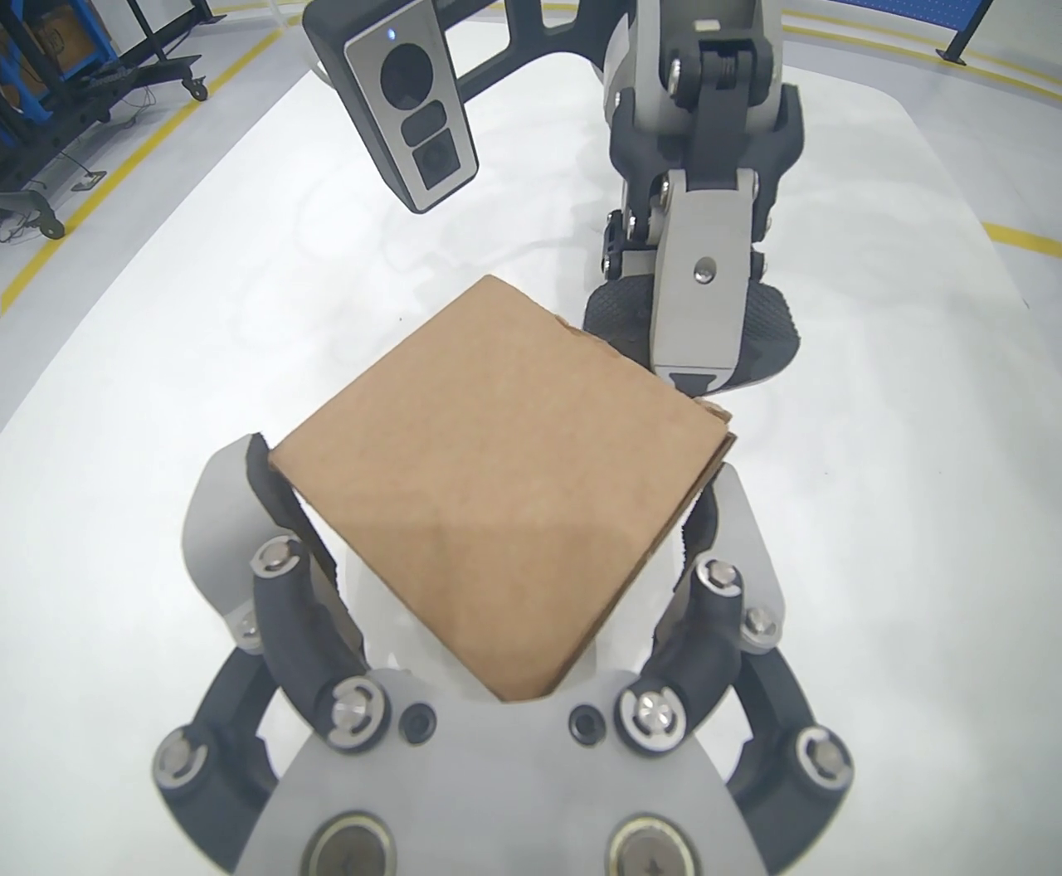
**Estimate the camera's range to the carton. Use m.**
The carton sits about 0.089 m away.

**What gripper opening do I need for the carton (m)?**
0.083 m wide.

